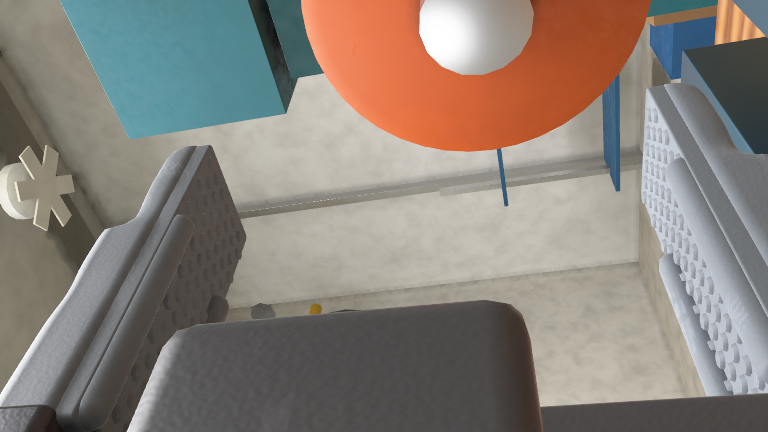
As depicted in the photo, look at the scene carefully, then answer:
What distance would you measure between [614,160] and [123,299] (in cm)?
504.0

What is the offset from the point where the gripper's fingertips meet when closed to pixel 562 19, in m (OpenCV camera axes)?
(0.424, -0.467, 1.516)

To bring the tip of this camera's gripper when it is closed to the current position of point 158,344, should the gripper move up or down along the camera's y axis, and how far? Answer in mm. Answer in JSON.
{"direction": "down", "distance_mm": 34}

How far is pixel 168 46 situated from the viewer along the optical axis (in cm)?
197.8

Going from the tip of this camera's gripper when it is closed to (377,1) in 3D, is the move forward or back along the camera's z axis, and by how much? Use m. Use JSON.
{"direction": "forward", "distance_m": 1.515}

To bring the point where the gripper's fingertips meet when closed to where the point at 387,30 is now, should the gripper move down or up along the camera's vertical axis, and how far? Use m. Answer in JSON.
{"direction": "up", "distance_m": 0.451}

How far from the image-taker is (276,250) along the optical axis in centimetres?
698.7

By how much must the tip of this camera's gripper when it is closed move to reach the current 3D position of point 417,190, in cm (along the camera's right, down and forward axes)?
(29.6, -22.2, 613.1)

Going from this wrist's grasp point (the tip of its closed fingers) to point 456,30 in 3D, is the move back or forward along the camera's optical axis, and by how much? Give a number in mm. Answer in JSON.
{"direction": "forward", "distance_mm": 1441}

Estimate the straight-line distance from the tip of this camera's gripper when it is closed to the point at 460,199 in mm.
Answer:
6356

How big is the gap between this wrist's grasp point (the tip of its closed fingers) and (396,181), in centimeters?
623.7

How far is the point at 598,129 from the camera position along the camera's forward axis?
233.75 inches

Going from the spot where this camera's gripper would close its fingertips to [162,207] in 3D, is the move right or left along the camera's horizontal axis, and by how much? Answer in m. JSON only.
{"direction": "left", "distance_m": 0.054}

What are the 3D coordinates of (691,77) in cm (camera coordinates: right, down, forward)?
(28.4, -12.8, 63.6)

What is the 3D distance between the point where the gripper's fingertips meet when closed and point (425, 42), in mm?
1532

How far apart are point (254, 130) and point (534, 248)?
2925mm

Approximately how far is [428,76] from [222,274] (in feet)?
5.508

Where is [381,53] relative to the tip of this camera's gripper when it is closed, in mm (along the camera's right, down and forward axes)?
(-16, -404, 1598)

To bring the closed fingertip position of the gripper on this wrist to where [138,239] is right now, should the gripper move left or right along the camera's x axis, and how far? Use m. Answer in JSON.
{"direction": "left", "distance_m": 0.056}

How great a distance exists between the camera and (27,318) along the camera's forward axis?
5.688 meters
